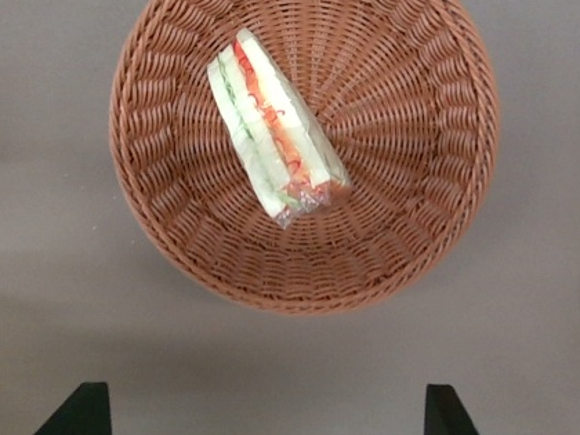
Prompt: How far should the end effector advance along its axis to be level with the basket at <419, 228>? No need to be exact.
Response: Projected onto the approach axis, the distance from the fingertips to the basket at <419, 228> comes to 29 cm.

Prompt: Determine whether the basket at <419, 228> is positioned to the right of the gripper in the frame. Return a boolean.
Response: true

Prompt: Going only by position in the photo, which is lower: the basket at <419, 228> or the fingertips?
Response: The fingertips are lower in the photo.

